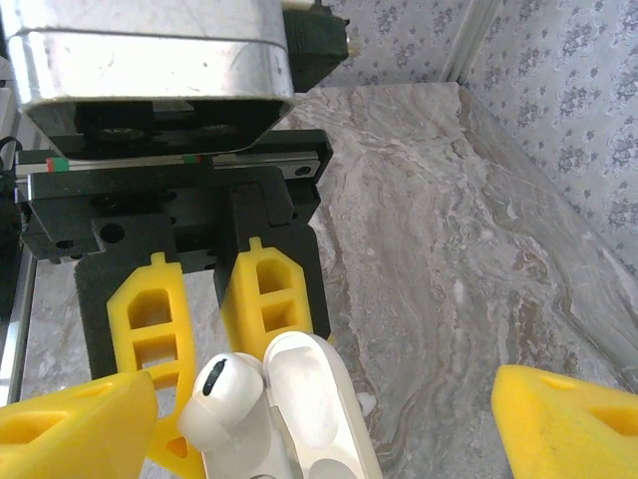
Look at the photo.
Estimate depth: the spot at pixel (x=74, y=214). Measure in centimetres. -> It's roughly 10.9 centimetres from the lens.
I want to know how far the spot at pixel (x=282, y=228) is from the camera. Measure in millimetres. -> Roughly 122 millimetres from the viewpoint.
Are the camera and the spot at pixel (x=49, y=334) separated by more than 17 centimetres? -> yes
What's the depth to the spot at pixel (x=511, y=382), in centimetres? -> Looks like 8.6 centimetres.
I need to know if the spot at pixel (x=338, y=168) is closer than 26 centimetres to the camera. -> no
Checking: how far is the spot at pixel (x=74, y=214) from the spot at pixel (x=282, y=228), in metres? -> Approximately 0.059 metres.
